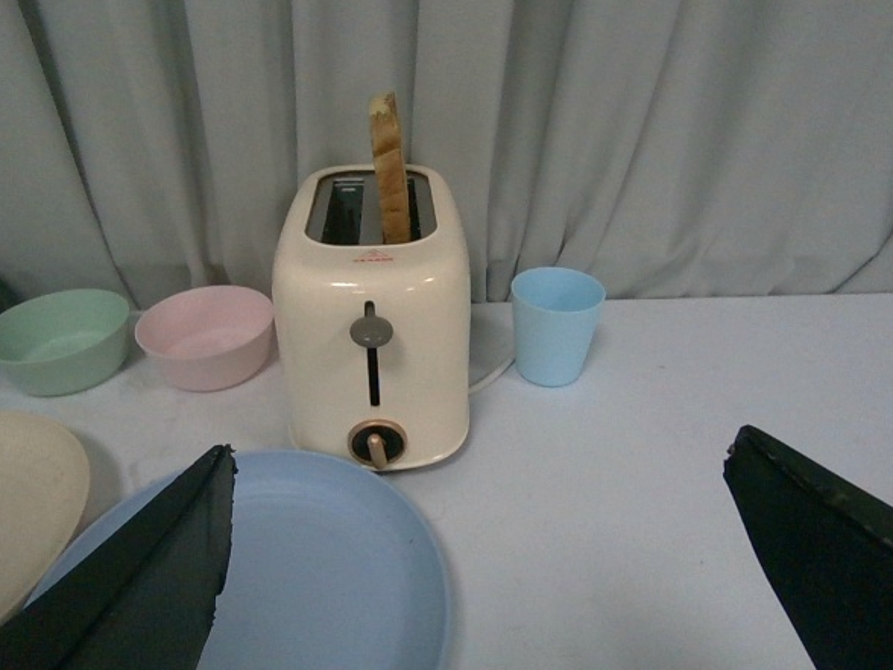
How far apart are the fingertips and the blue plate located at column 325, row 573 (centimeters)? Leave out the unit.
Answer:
30.4
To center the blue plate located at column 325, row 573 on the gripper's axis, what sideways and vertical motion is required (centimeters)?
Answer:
left by 5.8 / down by 25.1
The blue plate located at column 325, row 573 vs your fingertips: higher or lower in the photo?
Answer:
lower
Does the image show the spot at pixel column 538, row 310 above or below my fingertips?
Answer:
above
